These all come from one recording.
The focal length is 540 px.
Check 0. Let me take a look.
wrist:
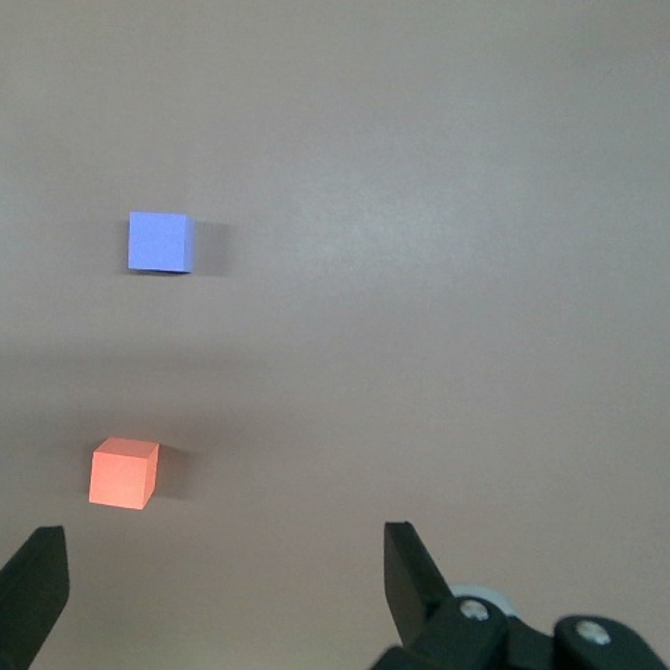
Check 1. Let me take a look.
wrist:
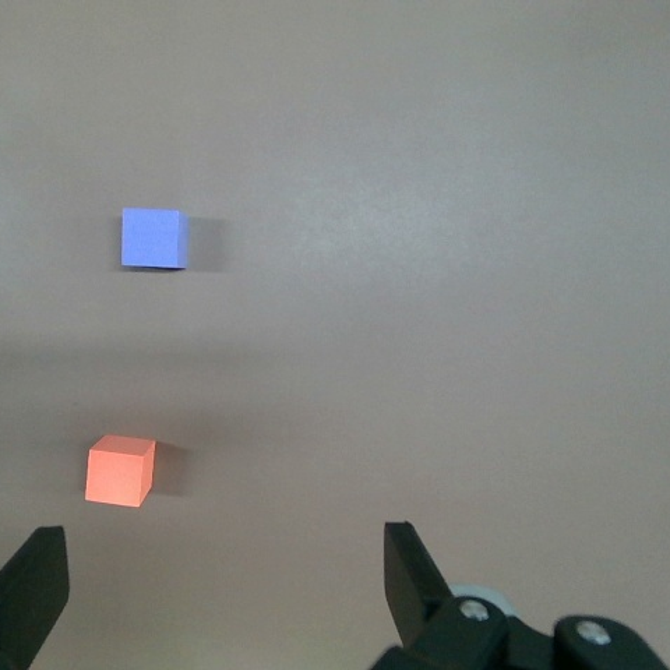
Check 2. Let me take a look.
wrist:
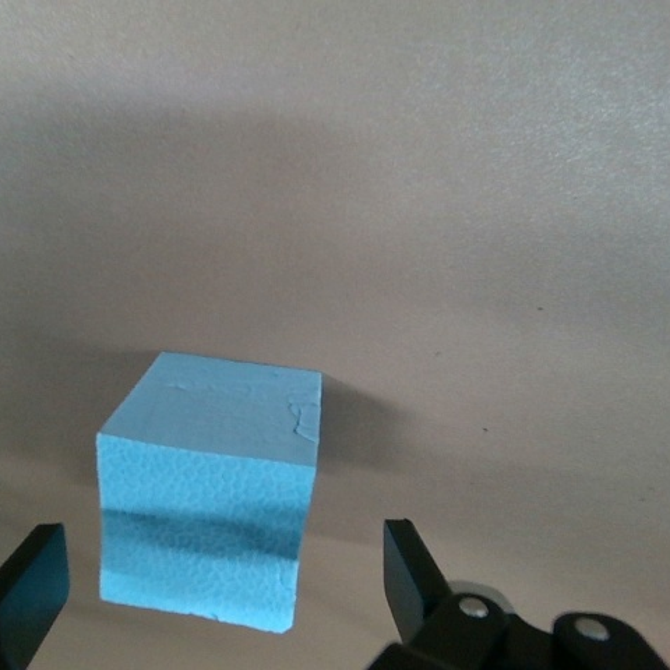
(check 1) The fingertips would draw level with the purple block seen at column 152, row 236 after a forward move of 16.5 inches.
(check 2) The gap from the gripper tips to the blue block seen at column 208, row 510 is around 0.9 inches.
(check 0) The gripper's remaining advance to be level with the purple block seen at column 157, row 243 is 16.7 inches.
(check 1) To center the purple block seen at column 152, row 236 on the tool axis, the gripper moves 3.9 inches left and 4.6 inches up.
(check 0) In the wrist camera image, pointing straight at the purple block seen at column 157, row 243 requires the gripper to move up.
